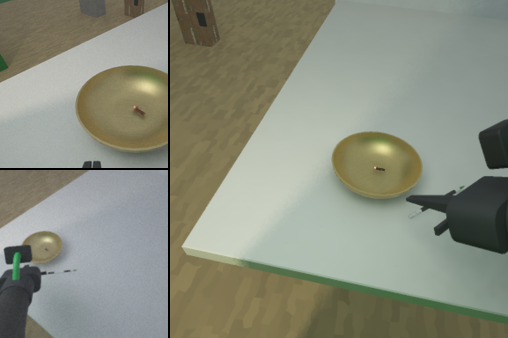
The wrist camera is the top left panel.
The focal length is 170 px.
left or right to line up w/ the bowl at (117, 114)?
Right
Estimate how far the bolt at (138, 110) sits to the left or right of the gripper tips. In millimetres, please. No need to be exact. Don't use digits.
Sixty-nine millimetres to the right
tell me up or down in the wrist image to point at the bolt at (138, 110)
Up
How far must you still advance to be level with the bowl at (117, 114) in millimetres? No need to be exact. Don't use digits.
One hundred thirty-nine millimetres
